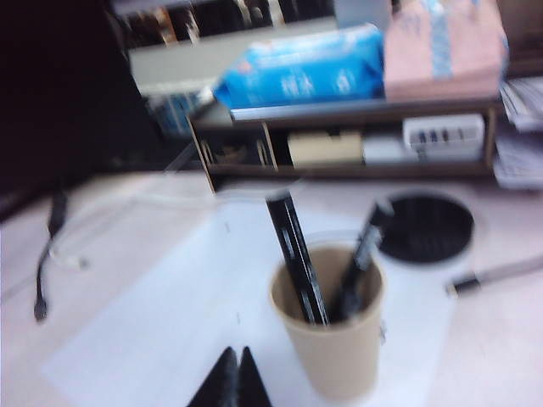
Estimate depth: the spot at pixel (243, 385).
0.080 m
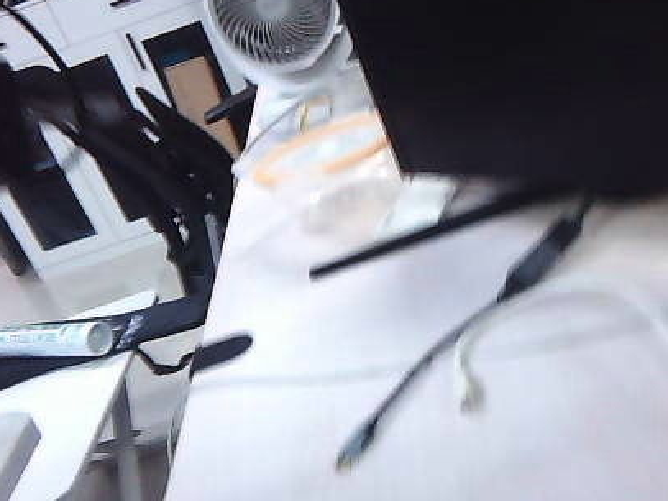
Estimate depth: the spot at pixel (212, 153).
1.804 m
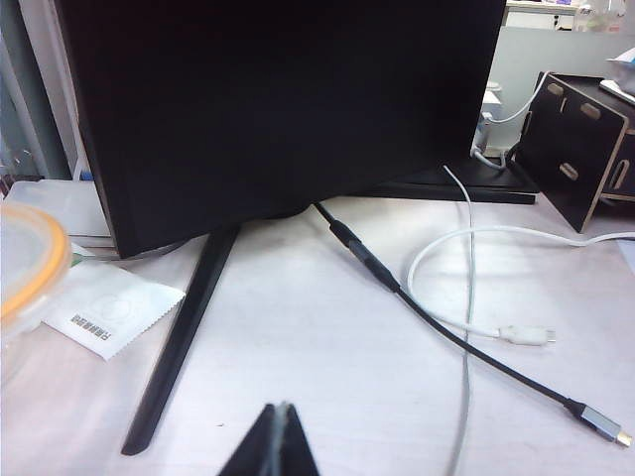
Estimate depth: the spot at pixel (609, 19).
0.790 m
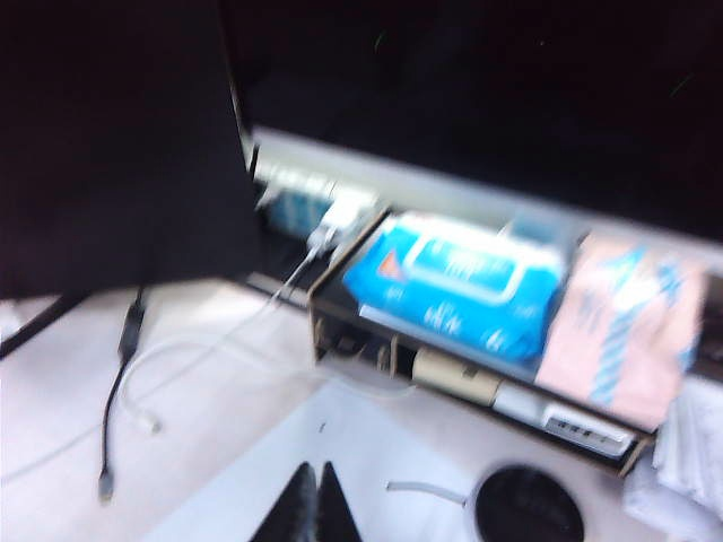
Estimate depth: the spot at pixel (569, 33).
0.339 m
